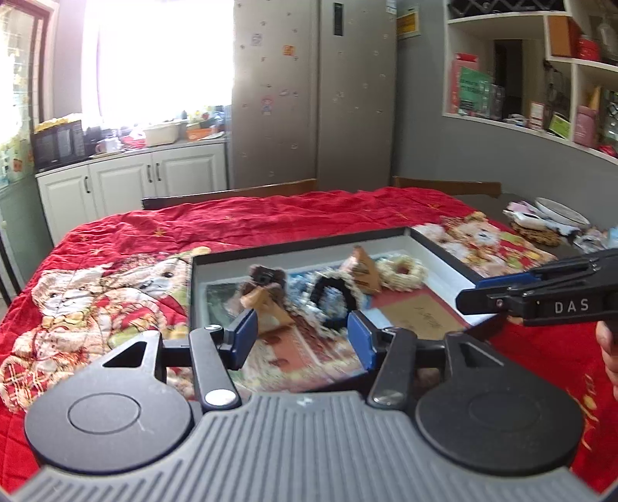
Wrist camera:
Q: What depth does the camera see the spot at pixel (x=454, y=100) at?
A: 1.121 m, roughly.
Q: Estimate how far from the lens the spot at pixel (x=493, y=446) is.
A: 0.037 m from the camera.
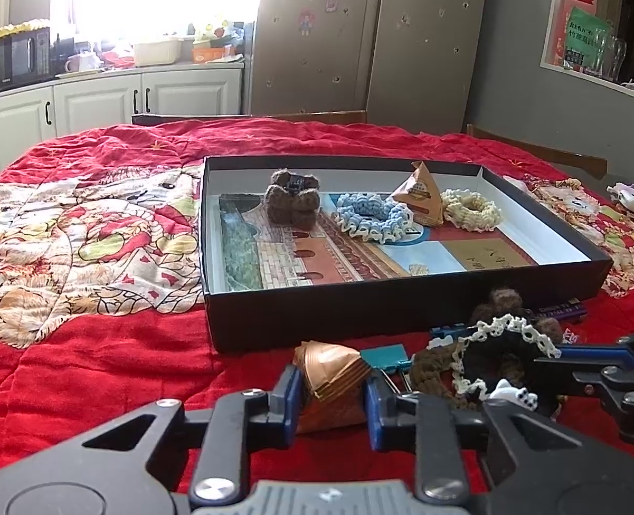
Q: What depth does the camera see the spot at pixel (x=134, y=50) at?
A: 1.495 m, roughly.
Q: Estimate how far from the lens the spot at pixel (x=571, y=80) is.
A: 1.043 m from the camera.
